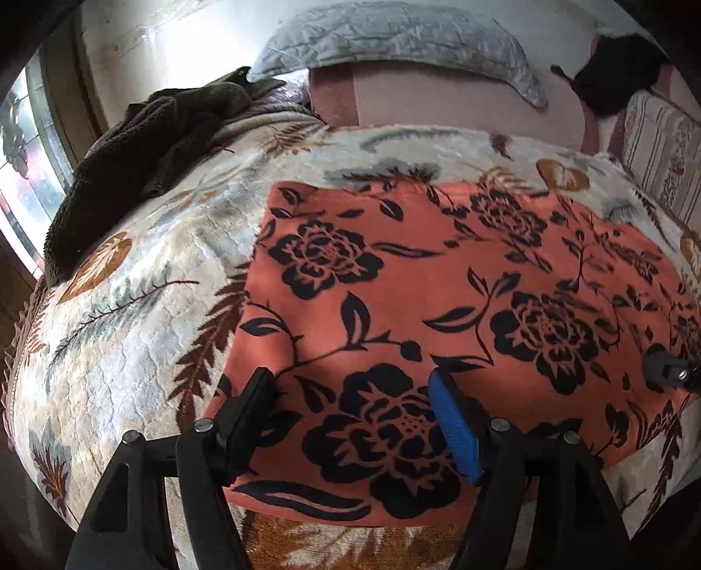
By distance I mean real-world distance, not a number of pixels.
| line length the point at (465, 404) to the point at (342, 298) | 89 millimeters |
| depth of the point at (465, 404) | 84 millimeters |
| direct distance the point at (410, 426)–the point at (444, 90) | 612 millimeters |
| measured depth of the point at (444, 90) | 410 millimeters |
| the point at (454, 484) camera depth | 80 millimeters |
